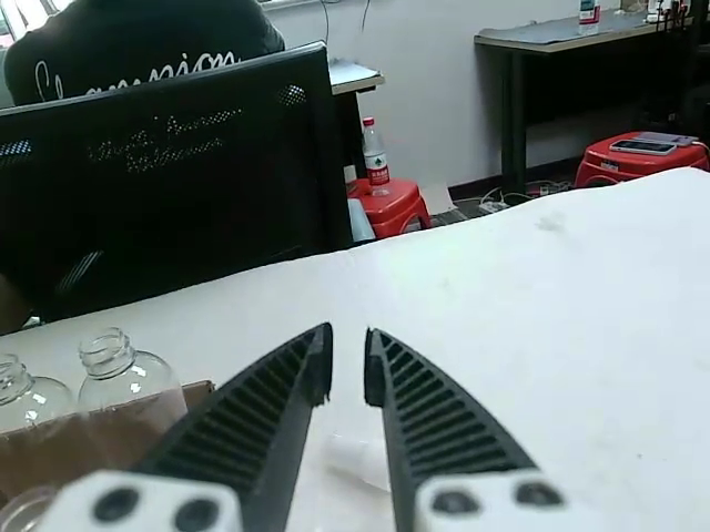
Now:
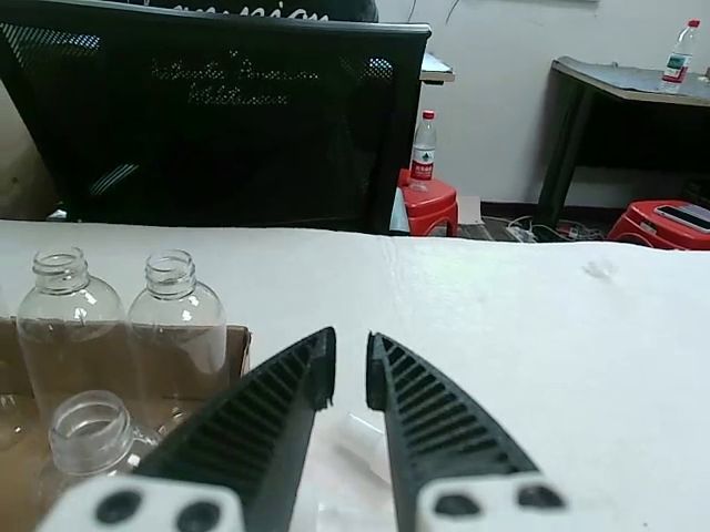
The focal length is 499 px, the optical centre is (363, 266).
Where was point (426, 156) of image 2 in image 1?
[378, 161]
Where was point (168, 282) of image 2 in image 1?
[105, 360]
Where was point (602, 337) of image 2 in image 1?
[566, 286]
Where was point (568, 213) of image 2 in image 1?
[535, 174]
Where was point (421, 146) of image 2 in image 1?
[370, 153]
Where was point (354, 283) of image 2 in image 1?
[319, 304]
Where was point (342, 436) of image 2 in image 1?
[332, 456]
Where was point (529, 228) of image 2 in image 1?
[501, 199]
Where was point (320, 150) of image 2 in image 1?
[262, 187]
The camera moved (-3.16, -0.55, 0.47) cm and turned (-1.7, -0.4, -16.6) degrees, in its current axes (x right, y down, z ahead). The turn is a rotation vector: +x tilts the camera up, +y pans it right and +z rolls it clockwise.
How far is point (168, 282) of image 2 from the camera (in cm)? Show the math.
Same point in image 1: (105, 360)
Lens distortion: small
With the camera's turn undone = (105, 360) rotated by (1.7, 0.4, 16.6) degrees = (96, 268)
Shift in x = 96 - 168 = -72 px
Pixels from centre = 96 - 363 = -267 px
Depth = (focal length * move right - pixels from centre * move ahead) / shift = (499 * (-3.16) - (-267) * 0.47) / (-72) = (-1576.84 - (-125.49)) / (-72) = -1451.35 / (-72) = 20.2 cm
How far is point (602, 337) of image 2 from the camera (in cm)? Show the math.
Same point in image 1: (566, 286)
Lens distortion: small
With the camera's turn undone = (566, 286) rotated by (1.7, 0.4, 16.6) degrees = (557, 329)
Shift in x = 557 - 602 = -45 px
Pixels from centre = 557 - 363 = 194 px
Depth = (focal length * move right - pixels from centre * move ahead) / shift = (499 * (-3.16) - 194 * 0.47) / (-45) = (-1576.84 - 91.18) / (-45) = -1668.02 / (-45) = 37.1 cm
